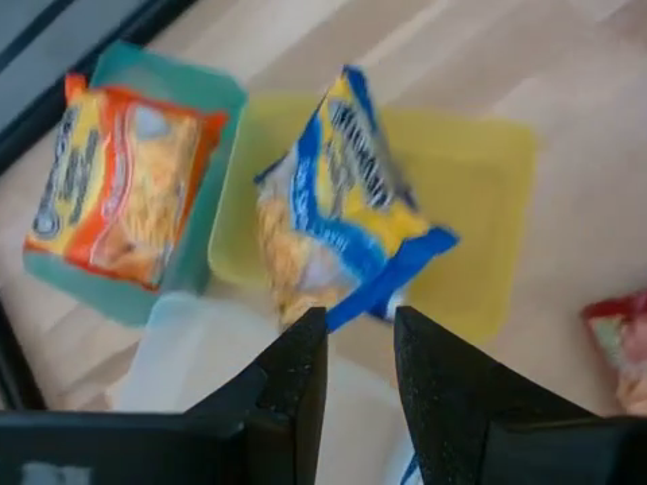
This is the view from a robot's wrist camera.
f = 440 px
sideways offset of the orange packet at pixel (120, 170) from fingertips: 0.15 m left
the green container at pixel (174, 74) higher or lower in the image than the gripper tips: higher
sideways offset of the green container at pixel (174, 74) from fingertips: 0.11 m left
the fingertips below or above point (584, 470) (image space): above
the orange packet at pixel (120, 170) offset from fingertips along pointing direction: 0.20 m
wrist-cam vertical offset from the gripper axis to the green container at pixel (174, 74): 0.07 m up
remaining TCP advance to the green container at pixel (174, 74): 0.24 m
